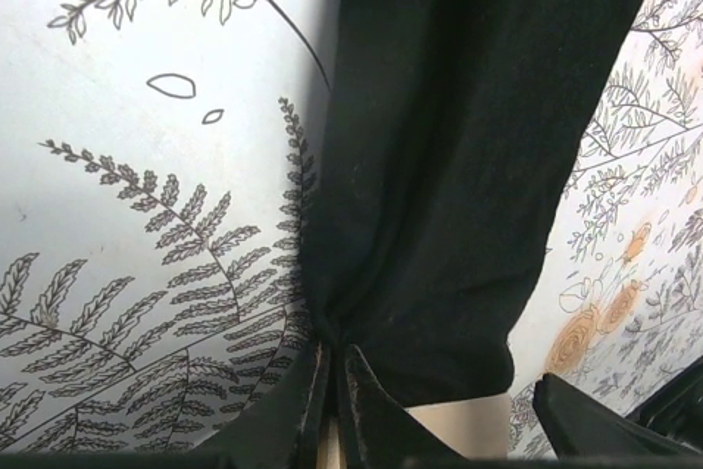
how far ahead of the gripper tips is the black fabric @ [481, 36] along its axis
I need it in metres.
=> 0.027 m
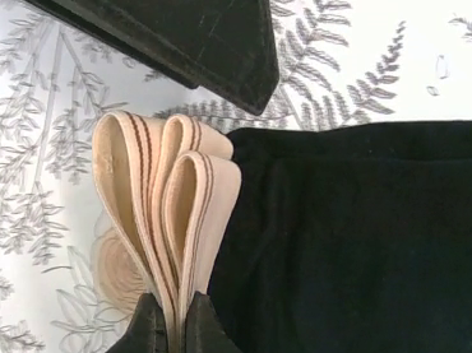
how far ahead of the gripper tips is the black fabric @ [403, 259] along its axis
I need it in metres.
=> 0.022 m
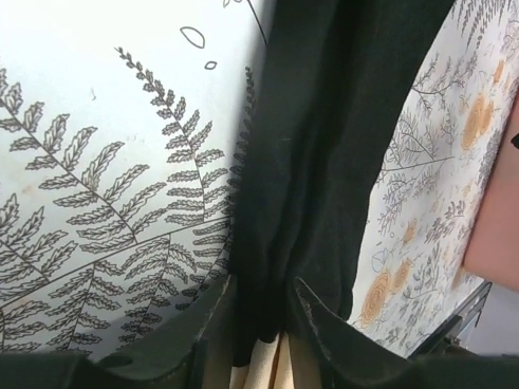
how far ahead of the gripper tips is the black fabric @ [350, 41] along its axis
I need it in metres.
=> 0.061 m
